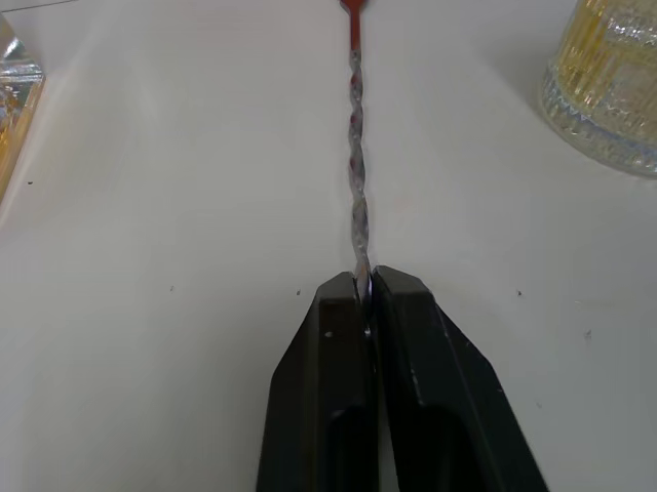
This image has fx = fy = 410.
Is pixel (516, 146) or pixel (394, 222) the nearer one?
Pixel (394, 222)
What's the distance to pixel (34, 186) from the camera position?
5.4 inches
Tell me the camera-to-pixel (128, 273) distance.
4.4 inches
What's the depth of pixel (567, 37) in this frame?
5.0 inches
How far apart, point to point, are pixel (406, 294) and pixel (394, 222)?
1.7 inches
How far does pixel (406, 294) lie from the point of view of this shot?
3.0 inches
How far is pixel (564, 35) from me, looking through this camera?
5.1 inches
